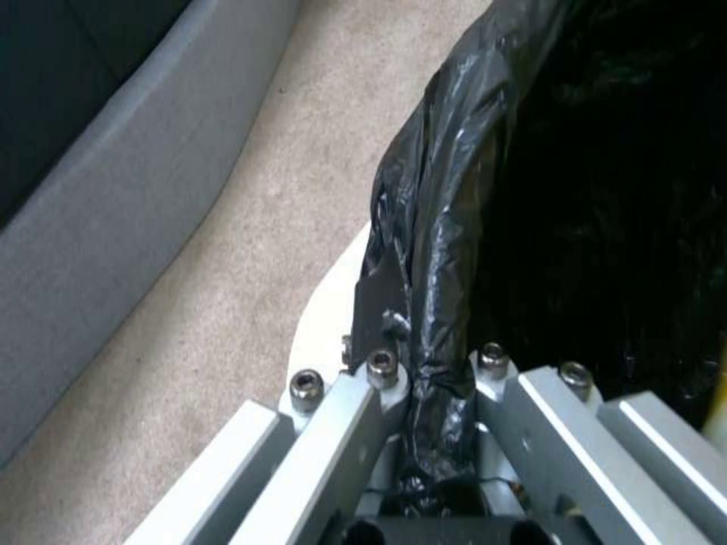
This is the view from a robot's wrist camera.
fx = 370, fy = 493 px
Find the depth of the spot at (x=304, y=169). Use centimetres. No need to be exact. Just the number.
62
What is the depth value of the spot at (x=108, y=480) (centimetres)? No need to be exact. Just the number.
43
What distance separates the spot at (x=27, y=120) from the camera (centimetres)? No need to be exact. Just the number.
41
